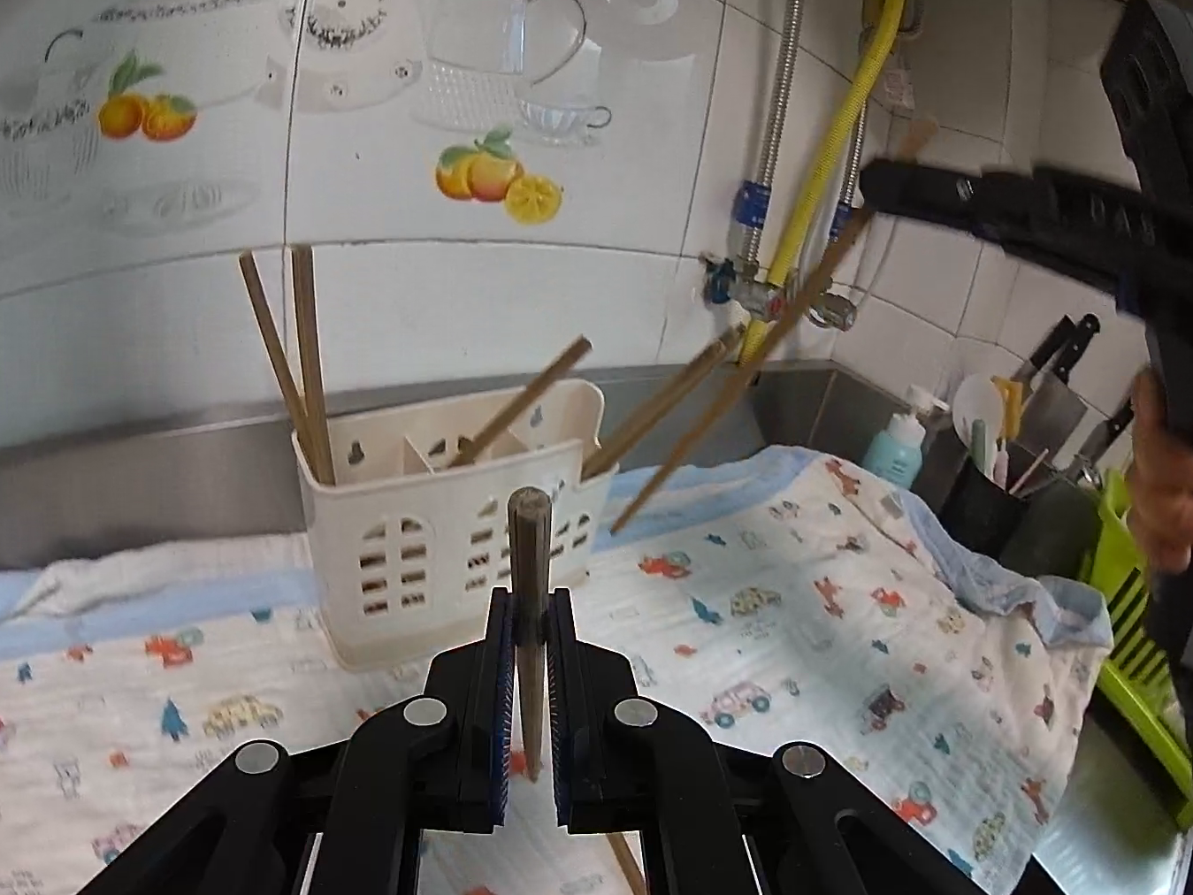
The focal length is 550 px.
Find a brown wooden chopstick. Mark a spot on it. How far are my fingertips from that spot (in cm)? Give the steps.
Where the fingertips would meet: pixel (531, 609), depth ≈ 13.1 cm
Brown wooden chopstick: pixel (493, 432), depth ≈ 25.2 cm
Forward = object depth − fingertip depth = 25.2 − 13.1 = 12.1 cm
Right of the fingertips ≈ -1.8 cm
Down from the fingertips ≈ -5.1 cm
Straight-line distance = √(forward² + right² + down²) = √(12.1² + (-1.8)² + (-5.1)²) = 13.3 cm
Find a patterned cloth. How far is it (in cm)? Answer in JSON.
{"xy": [779, 599], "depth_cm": 41.4}
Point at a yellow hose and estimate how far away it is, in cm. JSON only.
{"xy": [867, 80], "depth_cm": 32.9}
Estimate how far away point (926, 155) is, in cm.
44.6
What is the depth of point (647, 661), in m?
0.35
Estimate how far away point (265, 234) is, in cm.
29.3
